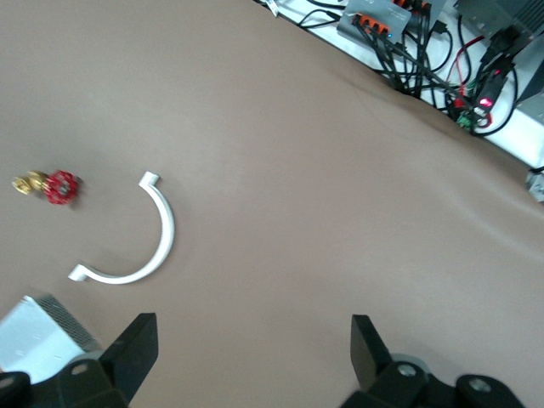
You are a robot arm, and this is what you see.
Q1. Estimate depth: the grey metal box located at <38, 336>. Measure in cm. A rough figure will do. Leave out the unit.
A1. 47

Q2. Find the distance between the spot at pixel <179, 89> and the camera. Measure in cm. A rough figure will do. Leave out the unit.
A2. 52

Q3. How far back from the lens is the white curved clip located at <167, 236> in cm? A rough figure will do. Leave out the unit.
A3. 49

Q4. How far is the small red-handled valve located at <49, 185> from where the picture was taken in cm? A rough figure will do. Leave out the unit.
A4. 47

